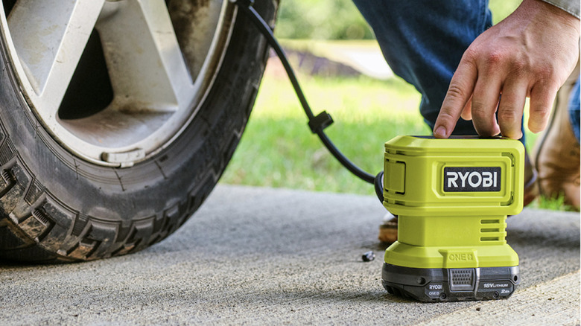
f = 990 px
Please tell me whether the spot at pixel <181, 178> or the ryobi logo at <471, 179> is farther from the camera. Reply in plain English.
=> The spot at pixel <181, 178> is the farther one.
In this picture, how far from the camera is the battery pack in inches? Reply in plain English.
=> It's roughly 36.1 inches from the lens.
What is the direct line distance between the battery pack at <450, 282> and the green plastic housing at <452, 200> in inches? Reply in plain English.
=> It's about 3.0 inches.
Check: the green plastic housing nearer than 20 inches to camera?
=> no
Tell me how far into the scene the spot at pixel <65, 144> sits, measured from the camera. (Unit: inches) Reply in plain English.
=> 39.1 inches.
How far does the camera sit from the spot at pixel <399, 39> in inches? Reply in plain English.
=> Close to 44.3 inches.
